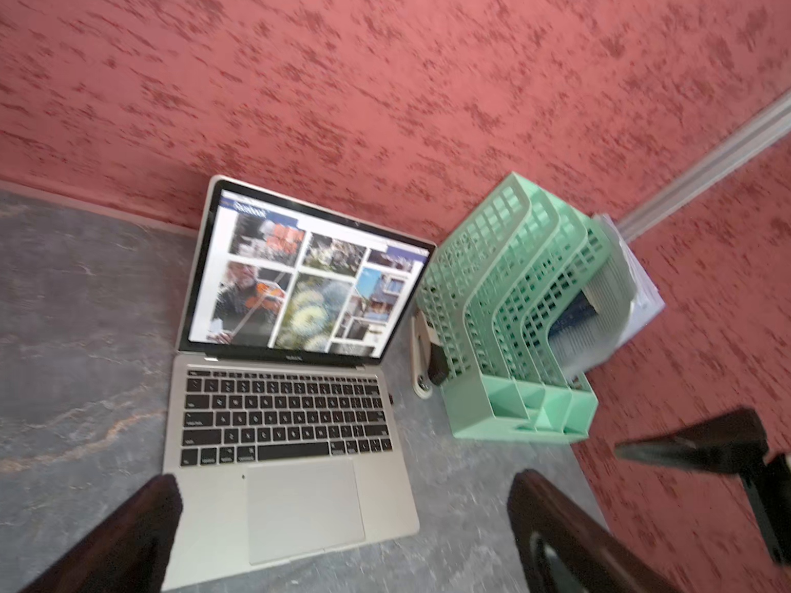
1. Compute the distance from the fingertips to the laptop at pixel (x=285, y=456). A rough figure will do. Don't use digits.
thirty-five centimetres
